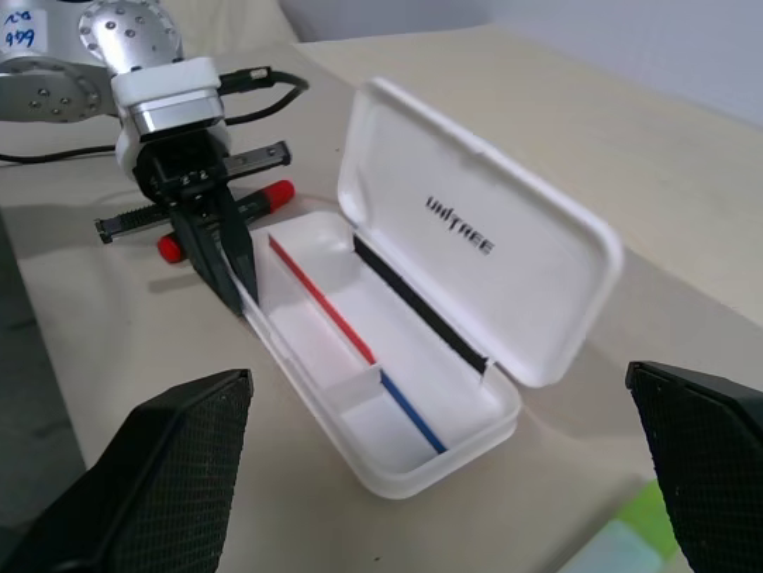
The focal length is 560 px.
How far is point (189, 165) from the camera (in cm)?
30.5
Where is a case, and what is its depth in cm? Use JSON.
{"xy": [463, 275], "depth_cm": 29.8}
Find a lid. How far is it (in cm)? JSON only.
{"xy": [504, 254], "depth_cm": 27.4}
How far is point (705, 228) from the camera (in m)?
0.429
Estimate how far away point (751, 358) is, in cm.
32.3
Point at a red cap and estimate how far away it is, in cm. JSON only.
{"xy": [169, 247], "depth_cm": 33.6}
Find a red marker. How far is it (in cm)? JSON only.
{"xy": [262, 203], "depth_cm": 38.0}
